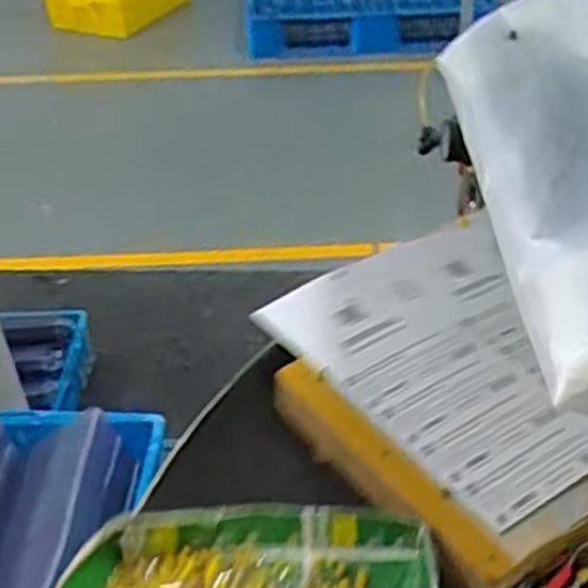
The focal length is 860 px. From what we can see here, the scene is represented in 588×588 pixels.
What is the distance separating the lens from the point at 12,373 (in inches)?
55.95

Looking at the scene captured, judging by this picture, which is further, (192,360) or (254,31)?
(254,31)

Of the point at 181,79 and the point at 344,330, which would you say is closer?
the point at 344,330

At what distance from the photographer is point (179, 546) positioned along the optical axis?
1.660ft

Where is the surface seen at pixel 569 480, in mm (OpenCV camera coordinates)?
(169, 114, 511)

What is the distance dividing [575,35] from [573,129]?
114mm

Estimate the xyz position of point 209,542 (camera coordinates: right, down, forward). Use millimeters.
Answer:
(-51, 150, 510)

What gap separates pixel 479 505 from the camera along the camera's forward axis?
49.9cm

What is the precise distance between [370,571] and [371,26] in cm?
232.3

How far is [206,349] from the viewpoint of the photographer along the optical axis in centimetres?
178.1

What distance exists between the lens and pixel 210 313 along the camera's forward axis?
173.5cm

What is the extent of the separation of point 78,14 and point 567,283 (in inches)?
73.58

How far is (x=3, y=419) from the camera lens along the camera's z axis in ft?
2.64

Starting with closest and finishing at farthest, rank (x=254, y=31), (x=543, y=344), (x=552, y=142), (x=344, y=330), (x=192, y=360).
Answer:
(x=543, y=344) < (x=552, y=142) < (x=344, y=330) < (x=192, y=360) < (x=254, y=31)

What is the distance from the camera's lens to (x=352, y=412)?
0.56 m

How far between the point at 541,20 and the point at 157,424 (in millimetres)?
489

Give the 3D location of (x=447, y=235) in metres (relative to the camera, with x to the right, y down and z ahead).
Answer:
(0.126, -0.047, 0.703)

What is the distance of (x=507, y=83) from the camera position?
63.4 centimetres

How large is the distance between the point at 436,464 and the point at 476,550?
6.5 cm

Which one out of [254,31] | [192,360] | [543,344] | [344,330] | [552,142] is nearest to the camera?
[543,344]

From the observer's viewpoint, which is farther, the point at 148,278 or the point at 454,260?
the point at 148,278

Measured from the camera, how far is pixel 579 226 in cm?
47.4

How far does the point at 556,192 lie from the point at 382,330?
167mm
